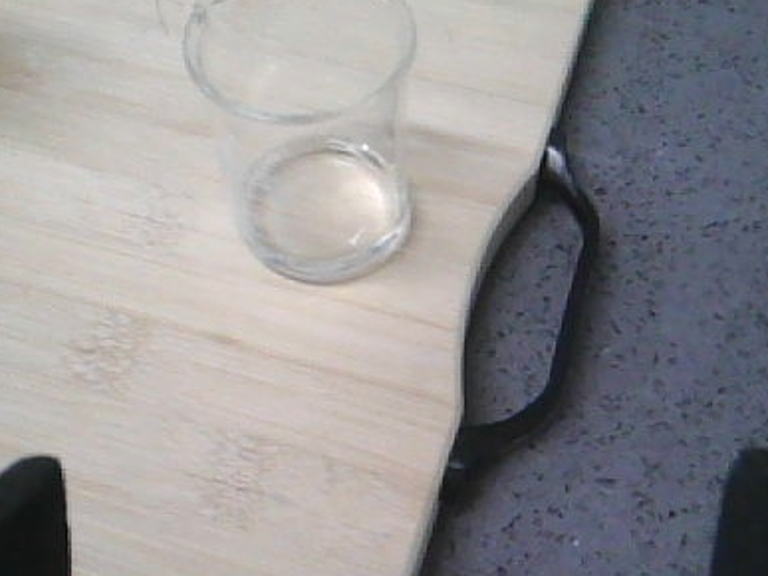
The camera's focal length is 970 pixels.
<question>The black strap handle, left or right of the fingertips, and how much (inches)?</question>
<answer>right 0.7</answer>
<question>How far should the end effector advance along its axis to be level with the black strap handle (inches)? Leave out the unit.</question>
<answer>3.6</answer>
